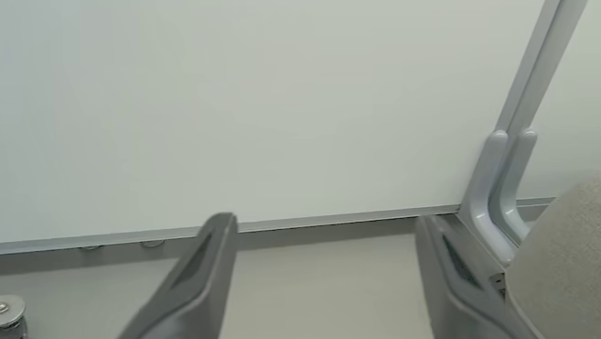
From the camera, how far is the spot at 268,297?
A) 456 millimetres
B) 688 millimetres
C) 1037 millimetres
Answer: B)
The spot at 445,268 vs the spot at 247,24: is the first one farther from the camera?
A) No
B) Yes
Answer: A)
What's the depth of the spot at 20,46 in this frame?
A) 126 millimetres
B) 491 millimetres
C) 64 millimetres
D) 249 millimetres
Answer: B)
